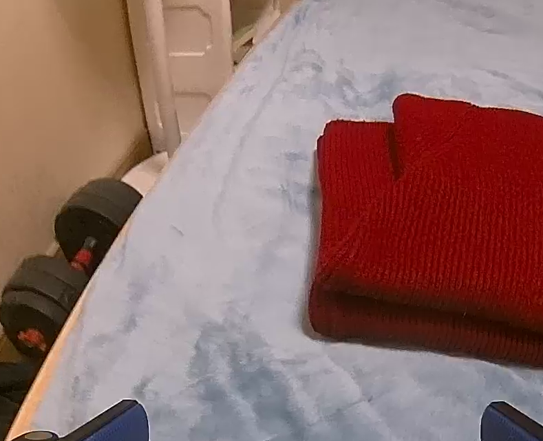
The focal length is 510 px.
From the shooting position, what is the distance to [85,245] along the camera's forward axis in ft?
3.25

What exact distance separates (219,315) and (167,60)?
0.78 metres

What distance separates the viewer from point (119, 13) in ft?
3.70

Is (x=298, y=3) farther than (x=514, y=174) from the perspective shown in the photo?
Yes

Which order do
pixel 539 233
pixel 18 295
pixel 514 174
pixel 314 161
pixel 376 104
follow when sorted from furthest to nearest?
pixel 18 295 → pixel 376 104 → pixel 314 161 → pixel 514 174 → pixel 539 233

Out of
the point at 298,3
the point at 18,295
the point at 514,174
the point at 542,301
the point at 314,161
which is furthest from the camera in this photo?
the point at 298,3

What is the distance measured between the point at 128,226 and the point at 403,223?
11.00 inches

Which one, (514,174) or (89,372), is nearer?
(89,372)

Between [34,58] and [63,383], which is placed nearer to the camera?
[63,383]

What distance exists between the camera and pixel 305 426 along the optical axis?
1.041ft

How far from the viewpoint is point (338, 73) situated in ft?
2.42

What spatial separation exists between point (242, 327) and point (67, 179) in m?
0.81

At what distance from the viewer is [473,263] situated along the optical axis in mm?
347

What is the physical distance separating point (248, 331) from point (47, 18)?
834 millimetres

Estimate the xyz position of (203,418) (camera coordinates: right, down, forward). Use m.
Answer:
(-0.048, 0.132, 0.325)

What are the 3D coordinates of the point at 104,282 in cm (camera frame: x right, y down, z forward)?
(-14.8, 5.2, 43.7)

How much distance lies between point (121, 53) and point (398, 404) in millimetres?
1106

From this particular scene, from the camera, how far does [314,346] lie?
370 mm

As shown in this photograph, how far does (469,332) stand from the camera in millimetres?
348

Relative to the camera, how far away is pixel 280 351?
0.37 metres

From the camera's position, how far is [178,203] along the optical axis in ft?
1.70

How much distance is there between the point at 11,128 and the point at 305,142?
1.971ft

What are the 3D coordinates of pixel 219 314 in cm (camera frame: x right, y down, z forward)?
(-4.1, 7.3, 39.8)
